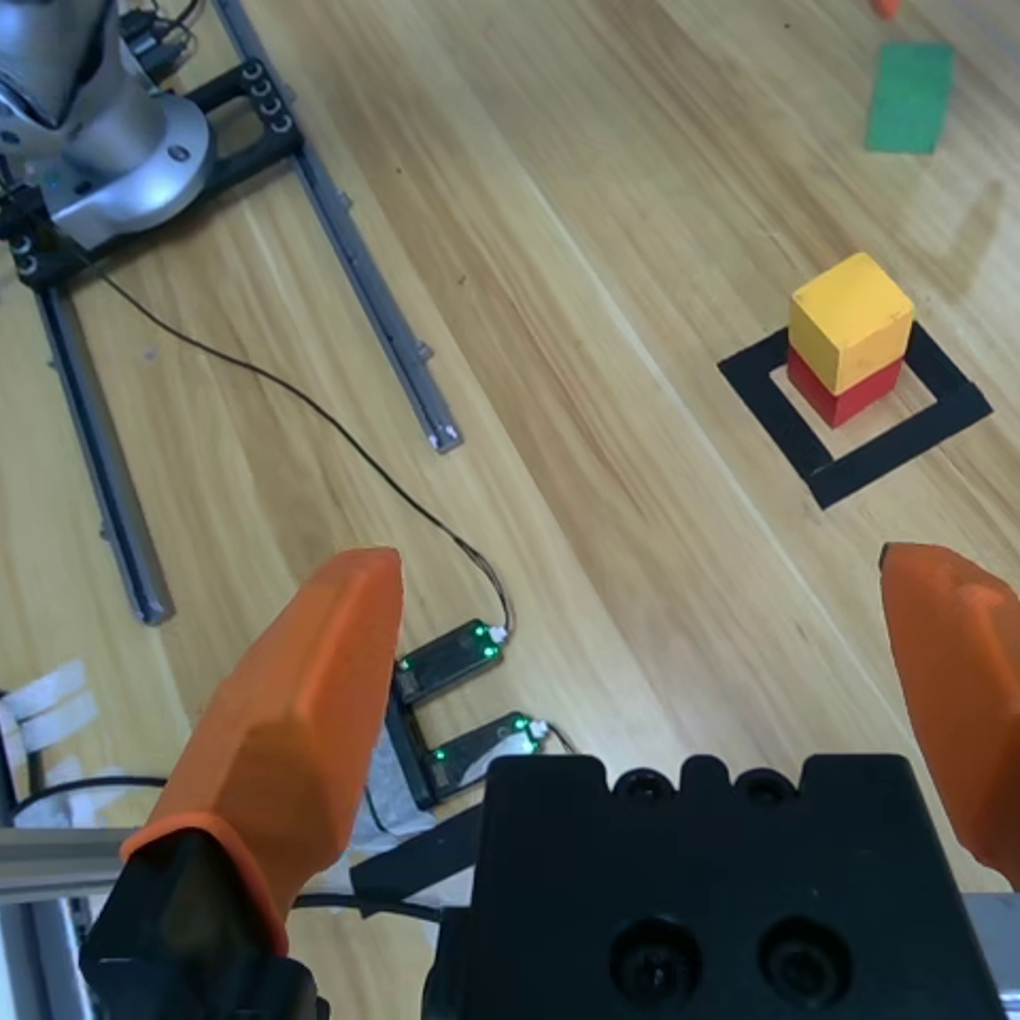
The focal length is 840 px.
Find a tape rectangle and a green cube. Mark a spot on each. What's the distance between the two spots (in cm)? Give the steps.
Tape rectangle: at (855, 481), depth ~ 42.3 cm
Green cube: at (910, 98), depth ~ 44.8 cm
Offset in the image plane ~ 21.3 cm
Depth offset = 44.8 - 42.3 = 2.5 cm
Total distance = sqrt(offset in the image plane**2 + depth offset**2) = sqrt(21.3**2 + 2.5**2) = 21.4 cm
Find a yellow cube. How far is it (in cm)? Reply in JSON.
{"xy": [851, 315], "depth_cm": 36.5}
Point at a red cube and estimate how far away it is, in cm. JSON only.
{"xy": [861, 398], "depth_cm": 41.8}
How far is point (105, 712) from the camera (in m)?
0.45
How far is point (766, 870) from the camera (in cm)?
7.2
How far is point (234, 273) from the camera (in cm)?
54.0
